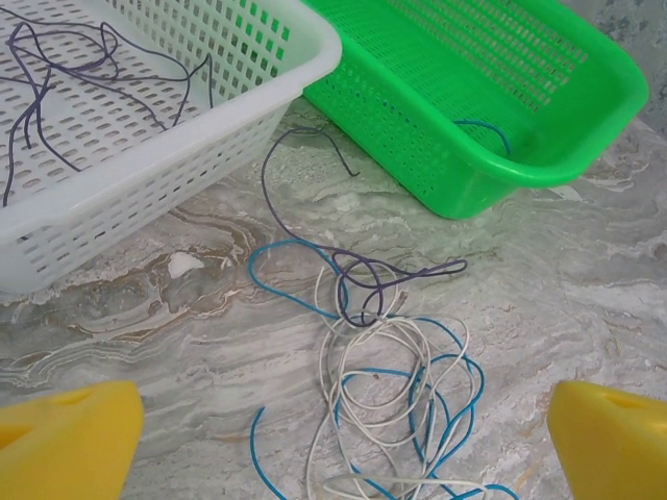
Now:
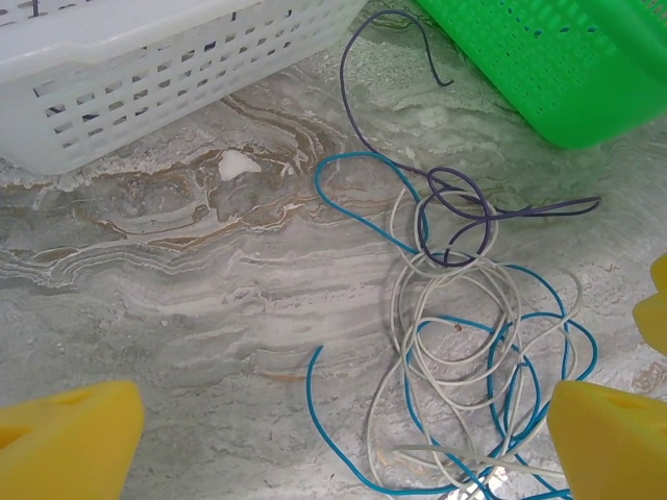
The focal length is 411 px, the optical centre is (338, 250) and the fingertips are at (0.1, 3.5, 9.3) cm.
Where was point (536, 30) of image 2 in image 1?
[404, 135]
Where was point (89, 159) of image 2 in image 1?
[58, 276]
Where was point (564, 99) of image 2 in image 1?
[437, 183]
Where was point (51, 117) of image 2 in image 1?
[28, 254]
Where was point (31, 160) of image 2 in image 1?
[10, 285]
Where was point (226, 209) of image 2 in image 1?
[176, 302]
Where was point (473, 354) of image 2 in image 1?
[395, 397]
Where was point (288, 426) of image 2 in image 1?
[238, 480]
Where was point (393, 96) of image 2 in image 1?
[312, 189]
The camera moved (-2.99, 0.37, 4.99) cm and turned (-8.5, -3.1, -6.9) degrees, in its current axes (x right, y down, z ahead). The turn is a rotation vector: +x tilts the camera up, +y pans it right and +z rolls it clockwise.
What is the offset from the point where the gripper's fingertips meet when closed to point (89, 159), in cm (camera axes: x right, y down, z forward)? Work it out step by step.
In image 1: (58, 276)
Lens distortion: small
Corrected for the turn = (58, 276) rotated by (8.5, 3.1, 6.9) degrees = (90, 184)
Shift in y = 184 - 159 = 25 px
Pixels from centre = 184 - 250 = -66 px
Depth = (focal length · move down - pixels from centre · move ahead) / shift = (411 · 0.37 - (-66) · 4.99) / 25 = (152.07 - (-329.34)) / 25 = 481.41 / 25 = 19.3 cm
Right of the camera ≈ -11.9 cm
Down from the camera ≈ -4.3 cm
Offset = (right, down, depth) - fingertips = (-11.9, -4.3, 19.3) - (0.1, 3.5, 9.3) = (-12.0, -7.8, 10.0) cm
If I closed now, would that point be between the fingertips? no
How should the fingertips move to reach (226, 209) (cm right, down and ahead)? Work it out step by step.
In image 1: (176, 302)
Lens distortion: small
Corrected for the turn = (176, 302) rotated by (8.5, 3.1, 6.9) degrees = (200, 222)
Shift in x = 200 - 226 = -26 px
Pixels from centre = 200 - 338 = -138 px
Depth = (focal length · move right - pixels from centre · move ahead) / shift = (411 · (-2.99) - (-138) · 4.99) / (-26) = (-1228.89 - (-688.62)) / (-26) = -540.27 / (-26) = 20.8 cm
Right of the camera = (x - centre x) · depth / focal length = (226 - 338) · 20.8 / 411 = -5.7 cm
Down from the camera = (y - centre y) · depth / focal length = (209 - 250) · 20.8 / 411 = -2.1 cm
Offset = (right, down, depth) - fingertips = (-5.7, -2.1, 20.8) - (0.1, 3.5, 9.3) = (-5.8, -5.6, 11.5) cm
If I closed now, would that point be between the fingertips? no
